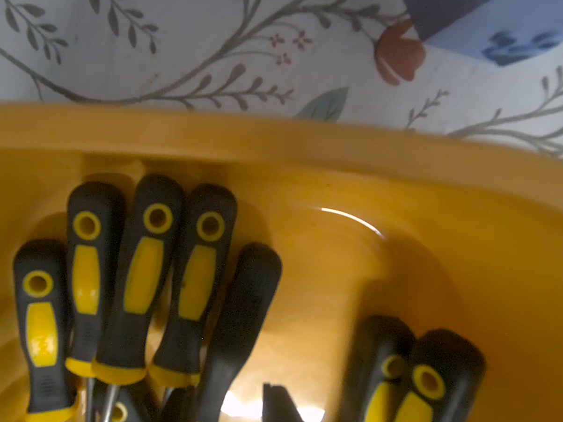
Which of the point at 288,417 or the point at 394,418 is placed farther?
the point at 394,418

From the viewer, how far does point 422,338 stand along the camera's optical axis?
101 millimetres

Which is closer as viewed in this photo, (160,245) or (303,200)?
(160,245)

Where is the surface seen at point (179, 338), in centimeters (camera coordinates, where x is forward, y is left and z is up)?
(9.0, 3.1, -3.6)

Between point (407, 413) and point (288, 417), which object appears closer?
point (288, 417)

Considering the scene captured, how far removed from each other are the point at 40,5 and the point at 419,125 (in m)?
0.13

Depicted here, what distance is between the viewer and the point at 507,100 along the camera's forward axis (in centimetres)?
11.5

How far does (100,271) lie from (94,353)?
0.084 ft

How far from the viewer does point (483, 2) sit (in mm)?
83

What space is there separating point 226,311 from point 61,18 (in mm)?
102

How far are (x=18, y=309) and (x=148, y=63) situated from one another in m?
0.08

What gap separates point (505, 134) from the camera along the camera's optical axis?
0.12 m

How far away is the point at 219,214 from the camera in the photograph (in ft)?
0.29

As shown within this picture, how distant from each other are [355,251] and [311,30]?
6.8cm

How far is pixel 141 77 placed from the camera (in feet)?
0.32

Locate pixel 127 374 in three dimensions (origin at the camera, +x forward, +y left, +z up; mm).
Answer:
(85, 46, -46)

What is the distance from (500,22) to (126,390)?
0.14m

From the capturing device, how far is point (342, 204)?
10.8 centimetres

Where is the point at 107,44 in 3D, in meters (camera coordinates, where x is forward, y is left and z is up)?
(0.094, 0.056, 0.050)

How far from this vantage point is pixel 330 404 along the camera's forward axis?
0.397 feet

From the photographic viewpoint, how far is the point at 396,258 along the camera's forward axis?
0.374ft
